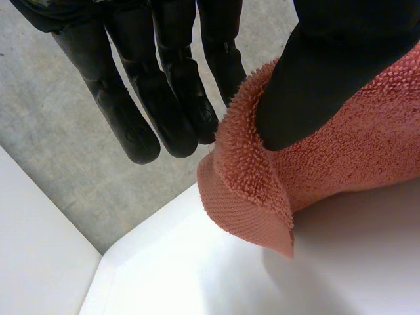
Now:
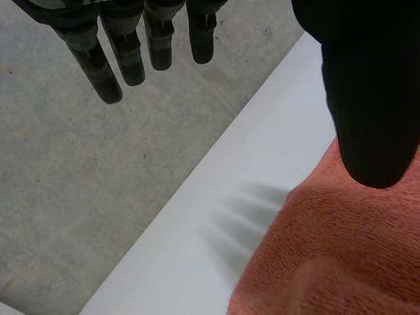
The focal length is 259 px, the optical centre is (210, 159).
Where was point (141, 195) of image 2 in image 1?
[184, 165]
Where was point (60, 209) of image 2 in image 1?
[119, 158]
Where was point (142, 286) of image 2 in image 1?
[171, 233]
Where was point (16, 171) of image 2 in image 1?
[96, 121]
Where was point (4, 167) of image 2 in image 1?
[88, 115]
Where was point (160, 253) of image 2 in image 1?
[191, 213]
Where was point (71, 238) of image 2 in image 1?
[122, 184]
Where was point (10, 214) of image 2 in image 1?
[84, 152]
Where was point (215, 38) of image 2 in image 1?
[281, 46]
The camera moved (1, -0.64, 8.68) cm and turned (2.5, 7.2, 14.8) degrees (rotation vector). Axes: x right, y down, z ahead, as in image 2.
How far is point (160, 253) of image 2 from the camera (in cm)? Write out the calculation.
Same point in image 1: (191, 213)
Lens distortion: small
Without the rotation = (191, 213) rotated by (-2.5, -7.2, -14.8) degrees = (174, 233)
Disparity in y = 233 - 253 = -20 px
Pixels from centre = 233 - 159 = 74 px
Depth = (focal length * move down - pixels from centre * move ahead) / disparity = (259 * (-0.64) - 74 * 8.68) / (-20) = (-165.76 - 642.32) / (-20) = -808.08 / (-20) = 40.4 cm
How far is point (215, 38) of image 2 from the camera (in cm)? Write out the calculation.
Same point in image 1: (281, 46)
Lens distortion: small
Without the rotation = (281, 46) rotated by (-2.5, -7.2, -14.8) degrees = (218, 51)
Disparity in y = 51 - 38 = 13 px
Pixels from centre = 51 - 159 = -108 px
Depth = (focal length * move down - pixels from centre * move ahead) / disparity = (259 * (-0.64) - (-108) * 8.68) / 13 = (-165.76 - (-937.44)) / 13 = 771.68 / 13 = 59.4 cm
